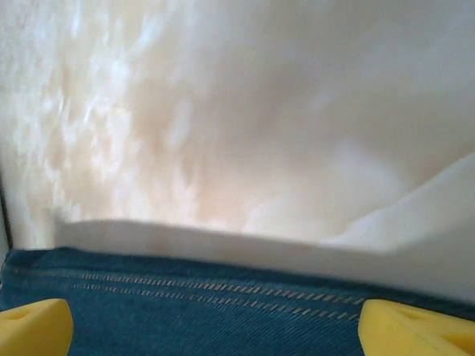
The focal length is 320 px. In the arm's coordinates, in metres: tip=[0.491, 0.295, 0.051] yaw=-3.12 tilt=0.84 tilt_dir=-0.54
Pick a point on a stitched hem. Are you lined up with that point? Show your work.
Stitched hem: at (202, 285)
Where the gripper would land if lowered vertically: (278, 288)
Gap right in the image ≈ -0.037 m
Gap up in the image ≈ -0.006 m
Image right, in the arm's axes = (cos(yaw), sin(yaw)) = (cos(-3.12), sin(-3.12)) = (-1.000, -0.022)
Image up, in the arm's axes = (-sin(yaw), cos(yaw)) = (0.022, -1.000)
Move = gap right * image right + gap up * image up = -0.037 * (-1.000, -0.022) + (-0.006) * (0.022, -1.000) = (0.037, 0.007) m
Target = tip + move = (0.491, 0.295) + (0.037, 0.007) = (0.528, 0.302) m
Distance to move = sqrt(0.037^2 + 0.007^2) = 0.038 m
Lined up (within 0.02 m)? 0.038 >= 0.02, so no
